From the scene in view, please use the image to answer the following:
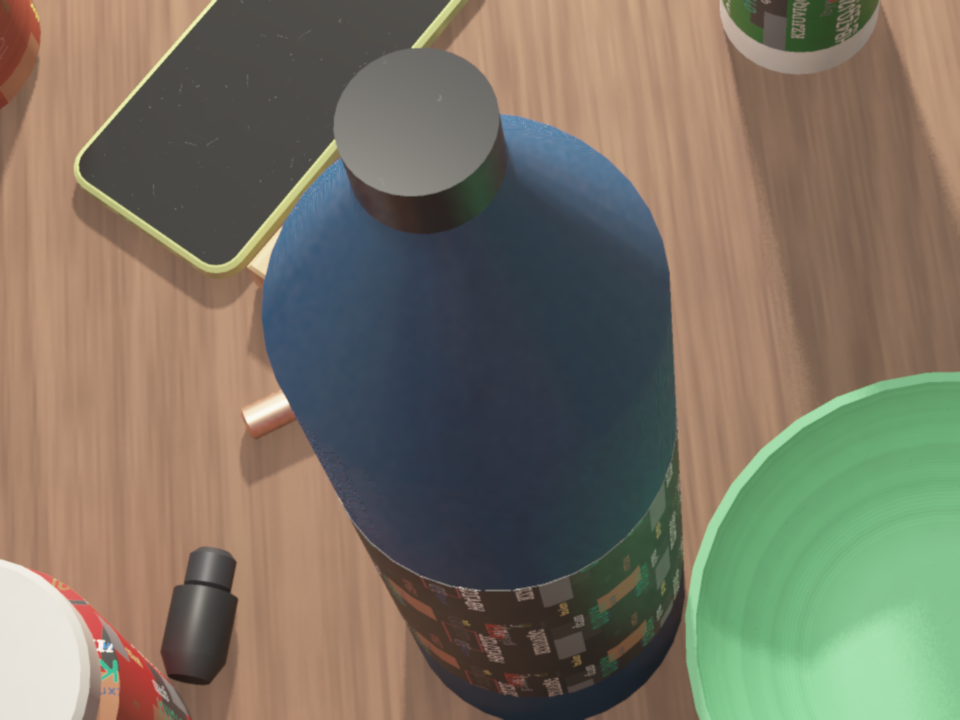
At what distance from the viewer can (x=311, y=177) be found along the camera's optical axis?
2.365ft

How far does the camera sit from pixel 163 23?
75.8 cm

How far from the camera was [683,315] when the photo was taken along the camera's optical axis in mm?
695

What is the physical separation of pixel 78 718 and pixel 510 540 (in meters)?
0.142

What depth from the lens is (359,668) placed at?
2.174 ft

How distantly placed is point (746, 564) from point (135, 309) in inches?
8.91

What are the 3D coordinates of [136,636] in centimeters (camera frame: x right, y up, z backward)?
(-11.0, -8.8, -67.4)

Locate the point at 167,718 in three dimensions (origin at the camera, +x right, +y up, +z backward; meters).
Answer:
(-0.091, -0.105, -0.616)

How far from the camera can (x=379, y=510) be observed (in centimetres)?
46.8

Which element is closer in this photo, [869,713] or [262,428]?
[869,713]

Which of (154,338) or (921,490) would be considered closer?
(921,490)

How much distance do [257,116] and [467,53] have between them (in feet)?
0.252

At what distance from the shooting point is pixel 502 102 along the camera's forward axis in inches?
28.80

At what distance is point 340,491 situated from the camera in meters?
0.486

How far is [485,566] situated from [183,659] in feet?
0.629

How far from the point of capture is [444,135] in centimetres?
37.7

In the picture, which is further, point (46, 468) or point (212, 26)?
point (212, 26)
